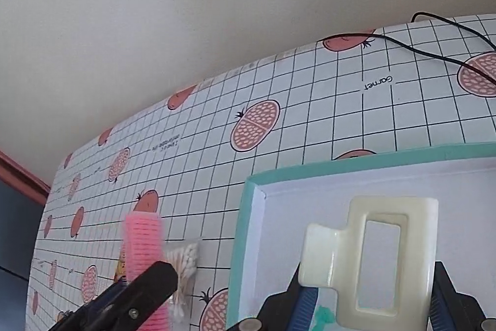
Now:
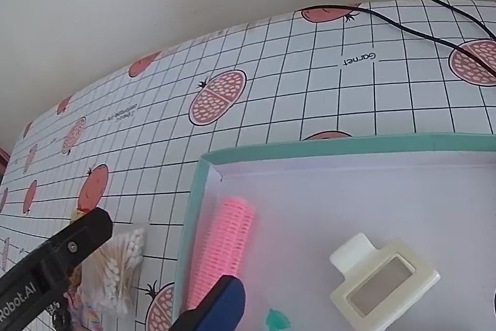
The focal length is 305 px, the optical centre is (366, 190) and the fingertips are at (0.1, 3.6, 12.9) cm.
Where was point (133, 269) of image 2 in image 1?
[188, 279]
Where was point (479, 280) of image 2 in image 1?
[488, 269]
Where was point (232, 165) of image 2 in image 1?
[274, 185]
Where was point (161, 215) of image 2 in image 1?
[212, 231]
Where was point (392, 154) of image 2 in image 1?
[411, 165]
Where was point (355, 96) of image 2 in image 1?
[376, 117]
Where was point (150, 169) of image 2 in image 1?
[198, 192]
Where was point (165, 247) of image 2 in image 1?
[217, 258]
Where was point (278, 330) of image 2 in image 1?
[325, 324]
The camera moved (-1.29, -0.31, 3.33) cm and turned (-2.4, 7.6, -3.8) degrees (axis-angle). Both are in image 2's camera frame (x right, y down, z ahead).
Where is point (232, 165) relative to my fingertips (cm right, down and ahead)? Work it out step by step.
Same point in image 1: (274, 185)
Lens distortion: small
Corrected for the turn = (274, 185) rotated by (2.4, -7.6, 3.8) degrees = (229, 164)
Disparity in x = 229 − 232 = -3 px, too small to triangulate
Estimated depth ≈ 21.5 cm
Right of the camera ≈ -10.2 cm
Down from the camera ≈ -1.8 cm
From the fingertips = (right, down, depth) − fingertips = (-10.2, -1.8, 21.5) − (0.1, 3.6, 12.9) = (-10.3, -5.4, 8.6) cm
If I closed now, would that point be between the fingertips? no
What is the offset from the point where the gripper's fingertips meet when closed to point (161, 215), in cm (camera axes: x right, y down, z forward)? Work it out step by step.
Same point in image 1: (212, 231)
Lens distortion: too large to triangulate
Estimated depth ≈ 22.5 cm
Right of the camera ≈ -18.2 cm
Down from the camera ≈ 2.3 cm
From the fingertips = (right, down, depth) − fingertips = (-18.2, 2.3, 22.5) − (0.1, 3.6, 12.9) = (-18.3, -1.3, 9.6) cm
If I closed now, would that point be between the fingertips? no
